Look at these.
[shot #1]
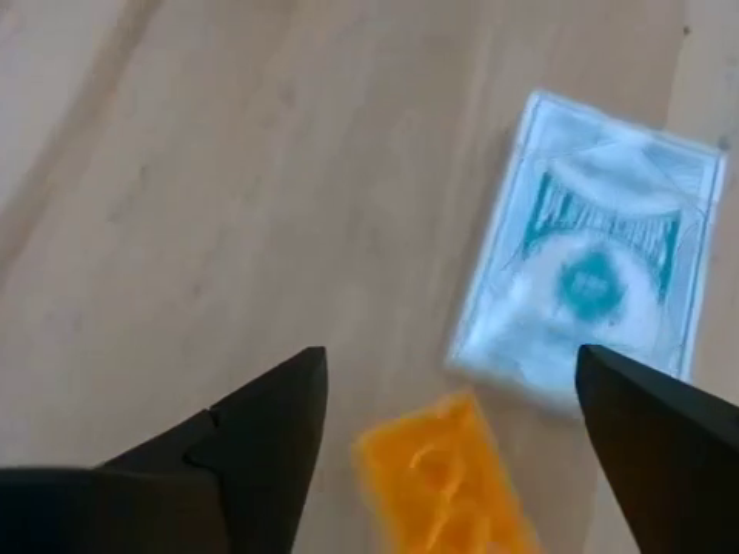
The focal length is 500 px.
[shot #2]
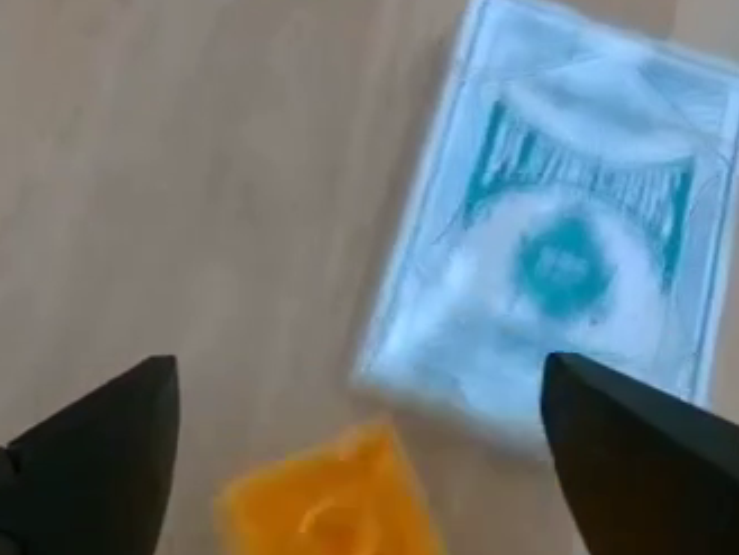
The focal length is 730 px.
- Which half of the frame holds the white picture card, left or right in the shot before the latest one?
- right
